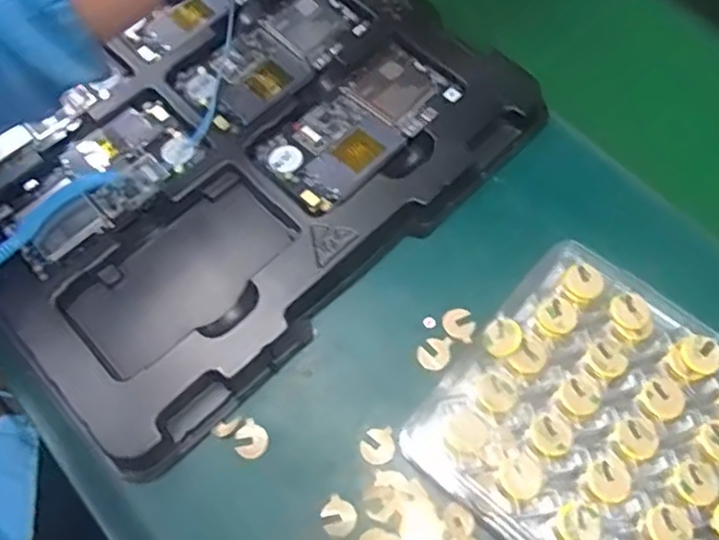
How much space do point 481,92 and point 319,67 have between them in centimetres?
10.8

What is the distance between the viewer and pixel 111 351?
37.9 centimetres

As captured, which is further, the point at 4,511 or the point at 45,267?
the point at 4,511

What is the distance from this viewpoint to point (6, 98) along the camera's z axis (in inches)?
12.94

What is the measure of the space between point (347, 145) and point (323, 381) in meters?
0.15

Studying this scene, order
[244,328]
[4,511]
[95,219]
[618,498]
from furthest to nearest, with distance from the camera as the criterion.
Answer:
[4,511], [95,219], [244,328], [618,498]

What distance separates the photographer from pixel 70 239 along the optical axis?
1.348ft

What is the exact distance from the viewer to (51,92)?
1.123 ft

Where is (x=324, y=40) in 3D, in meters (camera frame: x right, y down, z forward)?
(-0.024, -0.157, 0.461)

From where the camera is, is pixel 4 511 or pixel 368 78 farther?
pixel 4 511

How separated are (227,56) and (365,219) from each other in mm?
162

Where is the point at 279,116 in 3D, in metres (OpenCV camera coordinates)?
(-0.052, -0.099, 0.436)

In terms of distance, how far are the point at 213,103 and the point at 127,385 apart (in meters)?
0.19

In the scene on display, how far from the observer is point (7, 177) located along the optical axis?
0.43 meters

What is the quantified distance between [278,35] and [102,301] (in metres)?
0.22

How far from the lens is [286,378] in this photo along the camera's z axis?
0.38m

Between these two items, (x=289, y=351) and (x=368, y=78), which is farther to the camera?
(x=368, y=78)

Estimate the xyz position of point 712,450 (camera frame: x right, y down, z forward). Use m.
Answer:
(0.167, 0.086, 0.321)

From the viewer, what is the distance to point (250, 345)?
1.202 ft

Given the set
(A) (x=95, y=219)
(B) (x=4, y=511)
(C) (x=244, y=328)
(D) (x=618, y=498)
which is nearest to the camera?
(D) (x=618, y=498)

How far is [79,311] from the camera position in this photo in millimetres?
398

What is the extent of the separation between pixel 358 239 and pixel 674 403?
0.607 ft

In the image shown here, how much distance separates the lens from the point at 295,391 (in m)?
0.38
